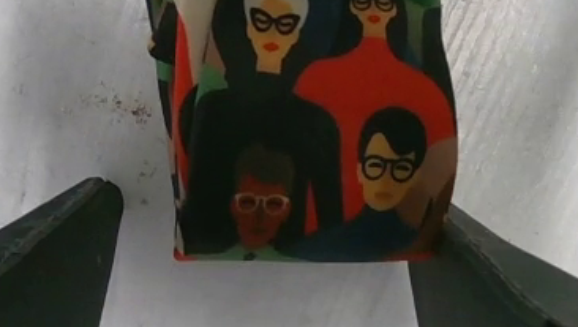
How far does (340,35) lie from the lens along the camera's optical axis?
0.346 feet

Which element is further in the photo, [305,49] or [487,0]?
[487,0]

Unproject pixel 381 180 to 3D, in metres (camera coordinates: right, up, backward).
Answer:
(0.014, -0.003, -0.105)

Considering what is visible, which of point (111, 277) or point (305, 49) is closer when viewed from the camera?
point (305, 49)

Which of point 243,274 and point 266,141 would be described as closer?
point 266,141

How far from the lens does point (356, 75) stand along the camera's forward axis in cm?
10.5

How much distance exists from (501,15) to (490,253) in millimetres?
64

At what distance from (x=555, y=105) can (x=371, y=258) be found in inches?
2.73

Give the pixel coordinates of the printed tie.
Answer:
(311, 128)

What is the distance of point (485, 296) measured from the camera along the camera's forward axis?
0.092m

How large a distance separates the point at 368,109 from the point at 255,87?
0.058 ft

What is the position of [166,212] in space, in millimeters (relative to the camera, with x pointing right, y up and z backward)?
(-28, -11, -155)

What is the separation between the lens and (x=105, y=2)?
0.458ft

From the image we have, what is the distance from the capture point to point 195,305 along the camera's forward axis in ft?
0.534

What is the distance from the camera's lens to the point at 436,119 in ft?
0.347

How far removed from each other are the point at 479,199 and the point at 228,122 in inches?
3.07

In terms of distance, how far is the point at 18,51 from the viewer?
5.59 inches

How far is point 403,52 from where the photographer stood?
10.6cm
